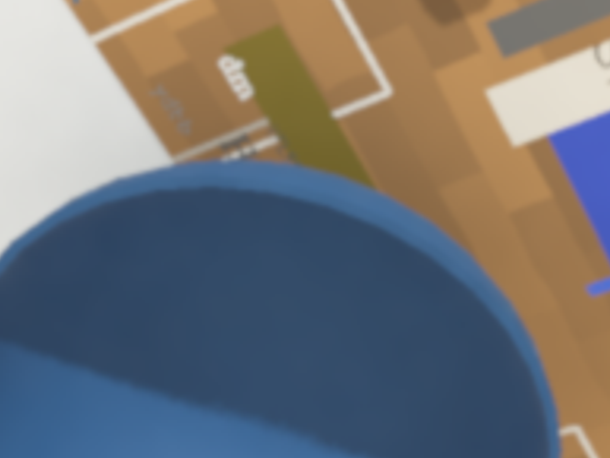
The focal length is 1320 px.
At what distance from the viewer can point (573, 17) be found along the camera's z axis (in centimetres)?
32.2

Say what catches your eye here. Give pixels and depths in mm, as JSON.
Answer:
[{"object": "bowl", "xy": [260, 402], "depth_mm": 403}]

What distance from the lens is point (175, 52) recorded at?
13.78 inches

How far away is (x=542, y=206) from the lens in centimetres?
35.2

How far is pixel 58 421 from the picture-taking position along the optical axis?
15.35 inches

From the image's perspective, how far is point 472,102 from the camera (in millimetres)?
340

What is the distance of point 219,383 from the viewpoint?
40.2cm
